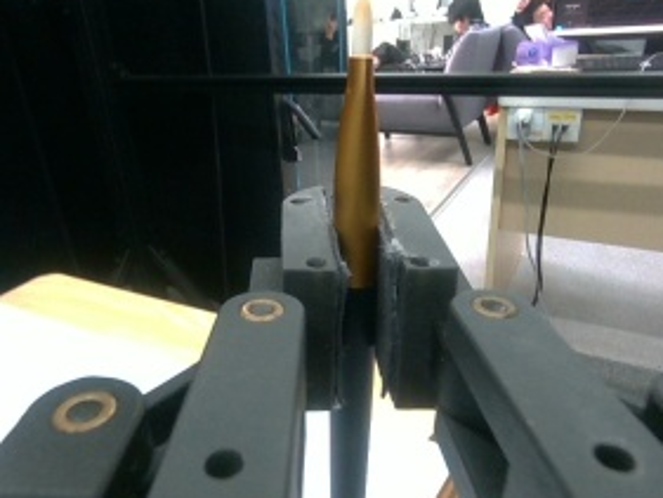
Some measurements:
### Is it the surface at (296, 133) or the thin stick at (355, 142) that's closer to the camera?
thin stick at (355, 142)

### In terms of distance to the camera, which is greater: the surface at (114, 241) or the surface at (373, 218)?
surface at (114, 241)

### how much further back is the surface at (116, 74) compared to the surface at (407, 329)
I need it in meters.
1.24

### Can you tell if the surface at (175, 182) is more than 0.83 m away from the camera? Reply YES or NO.
YES.

### Find the distance between the surface at (204, 149) and the camera. I need it in meters.
1.35

